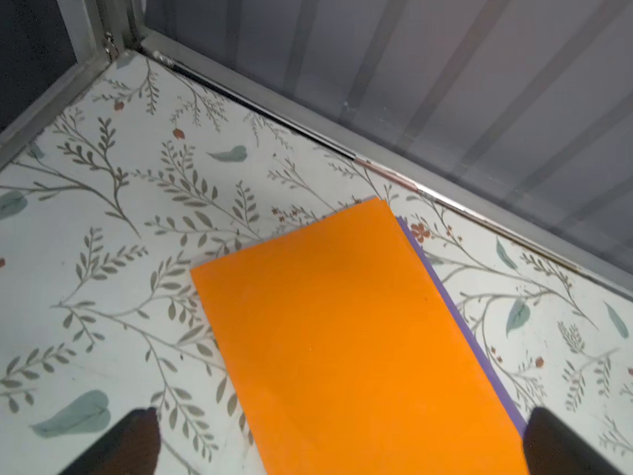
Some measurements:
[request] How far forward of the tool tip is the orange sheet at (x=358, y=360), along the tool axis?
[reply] about 112mm
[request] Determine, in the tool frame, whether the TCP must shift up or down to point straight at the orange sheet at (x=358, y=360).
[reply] down
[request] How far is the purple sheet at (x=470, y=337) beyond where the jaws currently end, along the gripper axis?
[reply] about 141mm
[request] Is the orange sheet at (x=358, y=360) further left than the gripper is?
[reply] no
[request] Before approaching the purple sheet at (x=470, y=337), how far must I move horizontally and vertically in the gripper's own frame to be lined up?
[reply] right 96mm and down 109mm
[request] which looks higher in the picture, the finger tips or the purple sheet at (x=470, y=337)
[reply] the purple sheet at (x=470, y=337)
